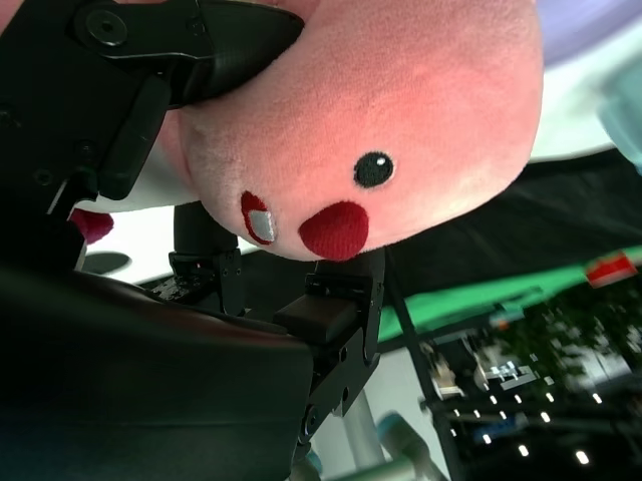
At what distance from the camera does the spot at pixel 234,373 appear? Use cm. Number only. 6.9
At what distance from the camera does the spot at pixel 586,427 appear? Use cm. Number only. 423.0
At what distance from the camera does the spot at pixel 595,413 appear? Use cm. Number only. 422.5
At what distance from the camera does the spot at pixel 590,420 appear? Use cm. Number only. 423.0
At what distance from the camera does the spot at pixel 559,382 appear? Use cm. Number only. 425.7
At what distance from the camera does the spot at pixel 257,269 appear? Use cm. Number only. 87.5
